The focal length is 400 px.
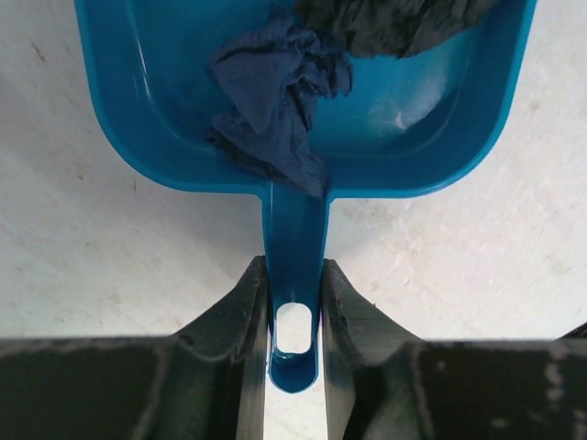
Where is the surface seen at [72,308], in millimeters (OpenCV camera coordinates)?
(-96, 39, 174)

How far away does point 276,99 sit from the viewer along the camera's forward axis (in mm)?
112

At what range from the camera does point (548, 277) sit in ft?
0.505

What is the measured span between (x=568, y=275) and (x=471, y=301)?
0.126 ft

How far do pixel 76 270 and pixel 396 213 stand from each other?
0.432 ft

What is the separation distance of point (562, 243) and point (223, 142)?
0.432 ft

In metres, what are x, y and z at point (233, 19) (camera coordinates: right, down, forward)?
(-0.018, -0.061, 0.121)

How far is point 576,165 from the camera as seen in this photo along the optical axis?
134mm

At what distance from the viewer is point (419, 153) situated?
13.0cm

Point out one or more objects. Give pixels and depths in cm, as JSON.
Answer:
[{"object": "blue dustpan", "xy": [143, 111], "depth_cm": 12.6}, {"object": "paper scraps", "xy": [276, 92], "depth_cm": 11.1}]

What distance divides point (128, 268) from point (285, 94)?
0.322 ft

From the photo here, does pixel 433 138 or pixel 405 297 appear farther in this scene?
pixel 405 297

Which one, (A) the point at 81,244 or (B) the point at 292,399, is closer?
(A) the point at 81,244

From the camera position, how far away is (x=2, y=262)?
0.165 metres

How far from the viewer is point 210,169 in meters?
0.126

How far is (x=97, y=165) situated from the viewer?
0.473 ft

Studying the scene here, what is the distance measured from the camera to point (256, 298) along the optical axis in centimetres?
10.1

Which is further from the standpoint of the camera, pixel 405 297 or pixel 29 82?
pixel 405 297
